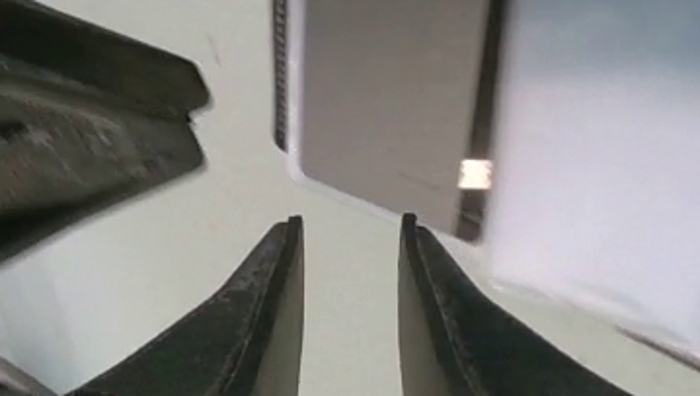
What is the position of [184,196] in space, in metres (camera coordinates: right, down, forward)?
(-0.062, -0.001, 0.317)

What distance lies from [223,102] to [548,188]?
0.420 ft

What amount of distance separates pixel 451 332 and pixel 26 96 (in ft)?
0.34

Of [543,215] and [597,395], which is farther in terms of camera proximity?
[543,215]

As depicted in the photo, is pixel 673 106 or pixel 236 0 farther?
pixel 236 0

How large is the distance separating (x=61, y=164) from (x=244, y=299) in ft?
0.26

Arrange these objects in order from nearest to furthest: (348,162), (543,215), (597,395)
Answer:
1. (597,395)
2. (543,215)
3. (348,162)

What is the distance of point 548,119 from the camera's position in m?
0.18

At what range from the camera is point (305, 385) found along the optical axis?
0.32m

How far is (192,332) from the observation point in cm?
9.6

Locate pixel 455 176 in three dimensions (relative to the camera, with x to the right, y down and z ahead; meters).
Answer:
(0.025, -0.005, 0.200)

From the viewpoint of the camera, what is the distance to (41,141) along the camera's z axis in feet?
0.54

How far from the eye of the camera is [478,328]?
9.6 centimetres

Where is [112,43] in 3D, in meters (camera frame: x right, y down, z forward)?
(-0.055, -0.036, 0.192)

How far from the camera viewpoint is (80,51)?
0.19 metres

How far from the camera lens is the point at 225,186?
0.30 meters

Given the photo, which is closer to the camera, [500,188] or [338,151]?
[500,188]

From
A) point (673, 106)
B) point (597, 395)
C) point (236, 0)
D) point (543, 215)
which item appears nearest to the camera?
point (597, 395)

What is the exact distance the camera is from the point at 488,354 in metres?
0.09

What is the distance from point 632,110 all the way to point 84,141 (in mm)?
108

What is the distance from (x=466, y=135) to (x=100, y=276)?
257 millimetres

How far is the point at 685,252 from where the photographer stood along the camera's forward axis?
0.17 m

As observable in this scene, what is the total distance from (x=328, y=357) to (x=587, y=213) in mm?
140
